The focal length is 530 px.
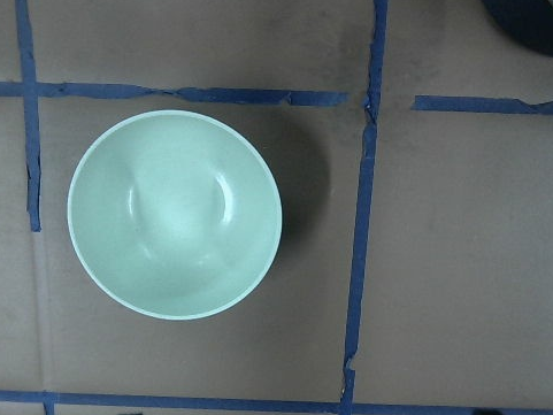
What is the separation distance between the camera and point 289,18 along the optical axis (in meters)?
0.359

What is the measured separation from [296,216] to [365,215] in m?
0.050

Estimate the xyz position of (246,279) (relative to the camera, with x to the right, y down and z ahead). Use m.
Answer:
(-0.020, 0.048, 0.349)

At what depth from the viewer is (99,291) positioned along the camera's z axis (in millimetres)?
399

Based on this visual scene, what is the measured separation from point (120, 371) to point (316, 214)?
198 millimetres

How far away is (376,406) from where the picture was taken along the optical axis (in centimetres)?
41.8

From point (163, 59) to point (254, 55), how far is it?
6.2cm

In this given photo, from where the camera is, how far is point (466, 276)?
39.6cm

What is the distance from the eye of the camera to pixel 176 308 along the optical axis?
35.2cm

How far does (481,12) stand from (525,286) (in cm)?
19.9

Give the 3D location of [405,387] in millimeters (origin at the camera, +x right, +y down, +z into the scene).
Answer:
(101, 142, 414)

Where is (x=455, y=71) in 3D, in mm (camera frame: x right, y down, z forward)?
(122, -92, 366)

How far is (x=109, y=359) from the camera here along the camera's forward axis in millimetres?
409

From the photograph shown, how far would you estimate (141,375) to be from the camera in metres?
0.412

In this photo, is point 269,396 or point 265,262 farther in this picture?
point 269,396

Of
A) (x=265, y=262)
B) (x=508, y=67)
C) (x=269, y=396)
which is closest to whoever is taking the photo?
(x=265, y=262)

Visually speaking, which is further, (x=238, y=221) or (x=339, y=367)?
(x=339, y=367)

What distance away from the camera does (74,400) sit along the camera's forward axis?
416 millimetres

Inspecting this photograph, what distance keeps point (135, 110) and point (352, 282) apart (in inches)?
7.87

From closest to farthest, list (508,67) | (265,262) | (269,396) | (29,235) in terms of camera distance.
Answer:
(265,262)
(508,67)
(29,235)
(269,396)

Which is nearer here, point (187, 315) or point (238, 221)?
point (187, 315)

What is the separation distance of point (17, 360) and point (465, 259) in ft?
1.155

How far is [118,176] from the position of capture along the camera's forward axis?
362 millimetres
